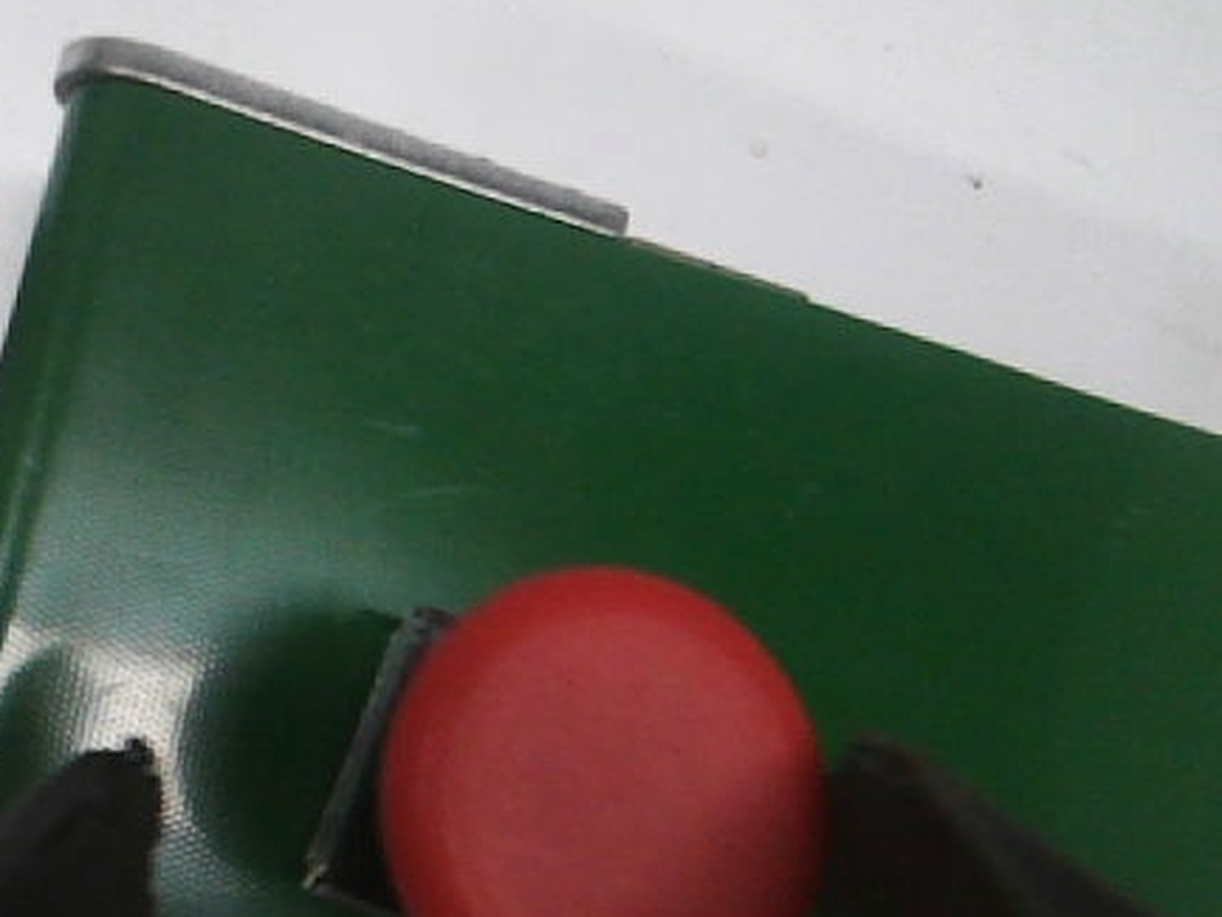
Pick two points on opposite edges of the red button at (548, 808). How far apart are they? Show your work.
Actual size ≈ 3.8 cm
Opposite edges: (382, 808), (822, 808)
Size in pixels = 822 - 382 = 440 px
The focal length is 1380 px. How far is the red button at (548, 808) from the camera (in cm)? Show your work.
Depth = focal length * actual size / size in pixels = 1380 * 3.8 / 440 = 11.9 cm
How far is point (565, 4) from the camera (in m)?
0.287
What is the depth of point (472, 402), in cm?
19.4
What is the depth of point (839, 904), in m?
0.119
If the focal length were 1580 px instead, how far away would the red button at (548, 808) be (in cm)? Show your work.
Depth = focal length * actual size / size in pixels = 1580 * 3.8 / 440 = 13.6 cm
